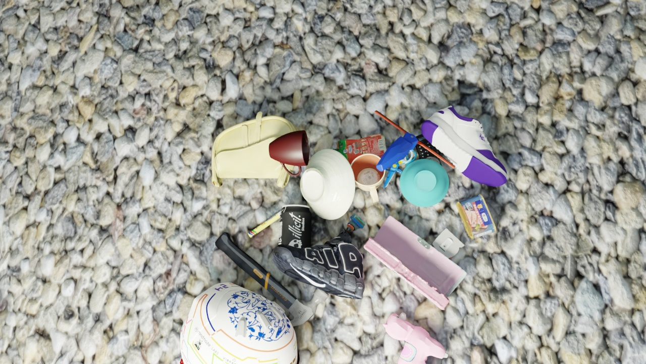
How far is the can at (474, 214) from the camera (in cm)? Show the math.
Edges: (469, 198), (483, 235)
True size parallel to the image plane ≈ 9.6 cm
Apparent size = √((483 - 469)² + (235 - 198)²) = 40 px
Focal length ≈ 460 px
Distance from the camera = focal length × true size / apparent size = 460 × 9.6 / 40 = 110.4 cm
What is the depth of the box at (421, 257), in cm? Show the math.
Edges: (378, 231), (453, 290)
True size parallel to the image plane ≈ 22.8 cm
Apparent size = √((453 - 378)² + (290 - 231)²) = 95 px
Distance from the camera = focal length × true size / apparent size = 460 × 22.8 / 95 = 110.4 cm
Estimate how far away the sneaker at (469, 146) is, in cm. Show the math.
Edges: (434, 112), (505, 182)
True size parallel to the image plane ≈ 24.8 cm
Apparent size = √((505 - 434)² + (182 - 112)²) = 100 px
Distance from the camera = focal length × true size / apparent size = 460 × 24.8 / 100 = 114.1 cm
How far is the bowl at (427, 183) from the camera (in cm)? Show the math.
Edges: (399, 183), (449, 183)
True size parallel to the image plane ≈ 12.4 cm
Apparent size = 449 - 399 = 50 px
Distance from the camera = focal length × true size / apparent size = 460 × 12.4 / 50 = 114.1 cm
